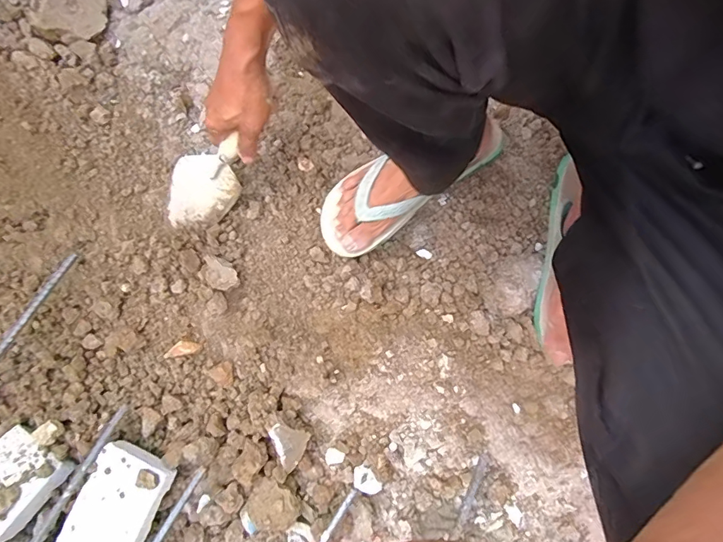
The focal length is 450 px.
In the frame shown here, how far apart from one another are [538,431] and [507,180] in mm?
330

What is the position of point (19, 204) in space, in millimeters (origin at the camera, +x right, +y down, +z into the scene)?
(-525, -102, 669)

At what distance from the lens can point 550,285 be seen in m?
0.56

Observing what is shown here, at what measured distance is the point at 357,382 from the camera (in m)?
0.59

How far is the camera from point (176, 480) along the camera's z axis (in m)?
0.60

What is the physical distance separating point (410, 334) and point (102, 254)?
0.48 m

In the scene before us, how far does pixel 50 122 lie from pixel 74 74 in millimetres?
81

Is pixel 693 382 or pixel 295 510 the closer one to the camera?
pixel 693 382

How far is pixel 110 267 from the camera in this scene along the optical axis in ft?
2.21

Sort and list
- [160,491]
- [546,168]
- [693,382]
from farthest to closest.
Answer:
1. [546,168]
2. [160,491]
3. [693,382]

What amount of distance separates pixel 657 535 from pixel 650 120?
0.763ft

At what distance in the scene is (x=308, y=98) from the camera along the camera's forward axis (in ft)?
2.17

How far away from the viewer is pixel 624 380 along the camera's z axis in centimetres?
28.7

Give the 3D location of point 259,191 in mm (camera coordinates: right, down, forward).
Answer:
(-150, -116, 650)

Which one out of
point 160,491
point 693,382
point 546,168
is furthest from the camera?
point 546,168

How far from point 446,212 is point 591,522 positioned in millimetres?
461

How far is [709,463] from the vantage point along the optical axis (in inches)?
8.09

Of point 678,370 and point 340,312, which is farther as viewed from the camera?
point 340,312

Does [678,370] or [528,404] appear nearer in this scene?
[678,370]

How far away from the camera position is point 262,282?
634 mm

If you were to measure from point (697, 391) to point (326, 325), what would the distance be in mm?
427

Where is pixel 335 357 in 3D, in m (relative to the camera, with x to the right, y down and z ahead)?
(-0.036, 0.119, 0.611)

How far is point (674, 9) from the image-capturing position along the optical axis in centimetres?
21.3
